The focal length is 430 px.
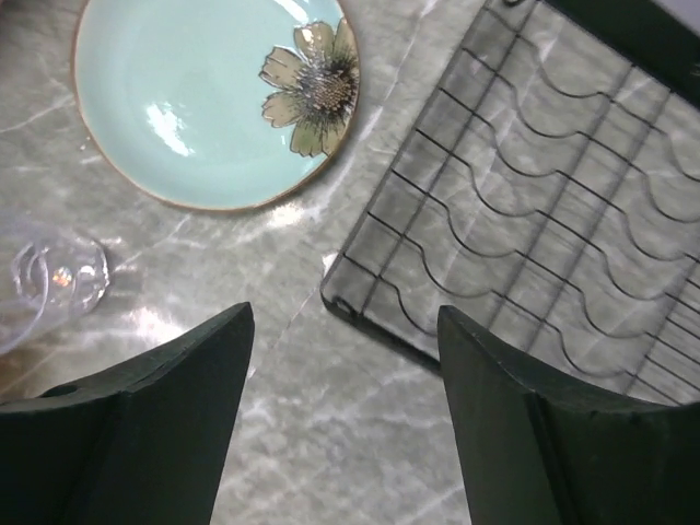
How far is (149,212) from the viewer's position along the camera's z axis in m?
0.320

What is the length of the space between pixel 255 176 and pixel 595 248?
28.1cm

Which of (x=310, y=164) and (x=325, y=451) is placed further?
(x=325, y=451)

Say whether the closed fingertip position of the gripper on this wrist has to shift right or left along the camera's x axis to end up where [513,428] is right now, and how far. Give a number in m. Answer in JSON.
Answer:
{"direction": "right", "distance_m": 0.032}

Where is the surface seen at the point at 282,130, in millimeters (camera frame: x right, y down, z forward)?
(-56, -96, 320)

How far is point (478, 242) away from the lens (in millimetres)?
346

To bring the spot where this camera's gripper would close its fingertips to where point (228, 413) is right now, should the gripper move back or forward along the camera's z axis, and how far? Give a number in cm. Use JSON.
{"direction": "back", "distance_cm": 2.8}

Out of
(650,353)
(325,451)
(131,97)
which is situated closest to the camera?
(131,97)

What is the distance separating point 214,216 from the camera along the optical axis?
32.5 centimetres

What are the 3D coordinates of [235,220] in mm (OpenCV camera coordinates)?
(-93, -30, 326)

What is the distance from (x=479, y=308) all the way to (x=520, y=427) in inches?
11.20

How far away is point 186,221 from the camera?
323mm

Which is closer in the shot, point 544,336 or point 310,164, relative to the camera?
point 310,164

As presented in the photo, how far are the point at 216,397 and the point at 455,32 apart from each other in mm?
336

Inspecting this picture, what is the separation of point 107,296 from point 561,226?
0.360m

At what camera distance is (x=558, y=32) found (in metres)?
0.348

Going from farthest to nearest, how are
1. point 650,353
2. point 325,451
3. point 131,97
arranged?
1. point 650,353
2. point 325,451
3. point 131,97

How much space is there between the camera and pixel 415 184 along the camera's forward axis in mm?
339

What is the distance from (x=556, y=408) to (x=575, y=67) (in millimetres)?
370

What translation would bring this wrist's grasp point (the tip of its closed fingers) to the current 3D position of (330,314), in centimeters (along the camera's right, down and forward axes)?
(-1.6, 2.4, 18.6)

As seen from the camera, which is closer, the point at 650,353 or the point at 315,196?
the point at 315,196

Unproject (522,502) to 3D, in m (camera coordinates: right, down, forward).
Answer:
(0.029, 0.042, 0.075)

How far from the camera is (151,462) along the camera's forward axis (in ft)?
0.253

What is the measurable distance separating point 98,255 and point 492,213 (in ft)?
0.998

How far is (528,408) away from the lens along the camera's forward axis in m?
0.068

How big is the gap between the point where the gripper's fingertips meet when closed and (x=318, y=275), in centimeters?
18.6

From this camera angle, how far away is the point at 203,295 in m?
0.325
